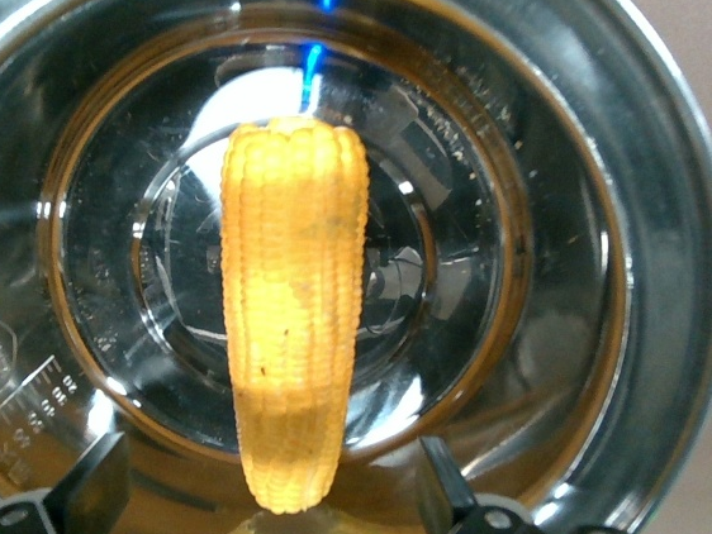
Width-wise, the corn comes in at 2 in.
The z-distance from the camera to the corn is 7 in.
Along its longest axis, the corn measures 6 in.
